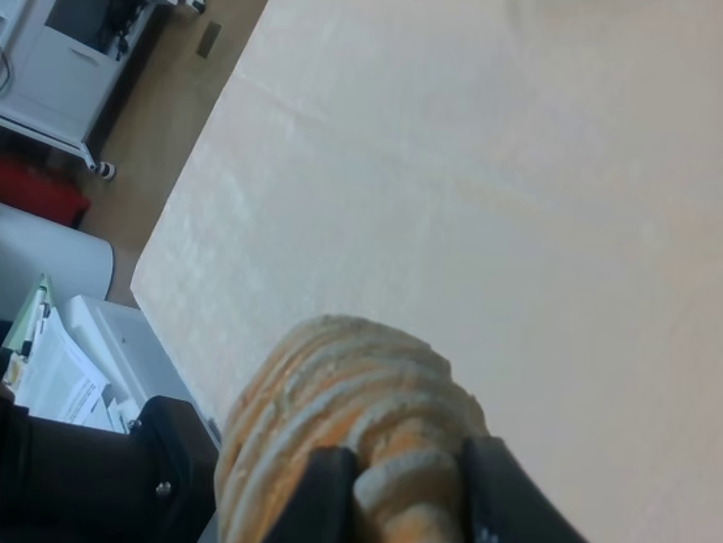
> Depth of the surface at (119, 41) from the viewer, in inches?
Around 104.6 in
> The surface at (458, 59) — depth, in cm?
Around 47.3 cm
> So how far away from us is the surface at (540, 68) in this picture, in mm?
Around 422 mm
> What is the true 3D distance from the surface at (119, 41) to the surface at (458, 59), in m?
Around 2.431 m
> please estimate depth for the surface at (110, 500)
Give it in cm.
Around 45.7 cm
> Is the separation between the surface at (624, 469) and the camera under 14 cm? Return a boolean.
False
